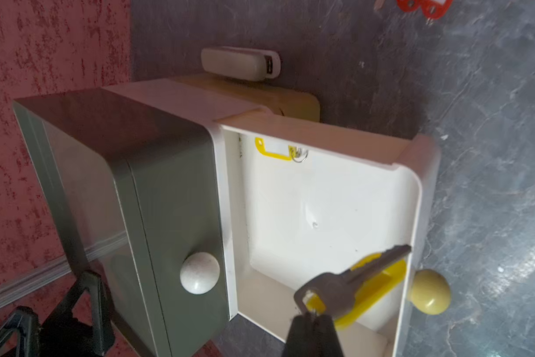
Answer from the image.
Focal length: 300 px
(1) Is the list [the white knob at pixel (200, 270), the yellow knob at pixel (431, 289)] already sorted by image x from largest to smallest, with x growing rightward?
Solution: No
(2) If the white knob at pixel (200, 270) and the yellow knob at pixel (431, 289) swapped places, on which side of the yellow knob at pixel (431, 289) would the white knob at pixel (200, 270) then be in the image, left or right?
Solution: Right
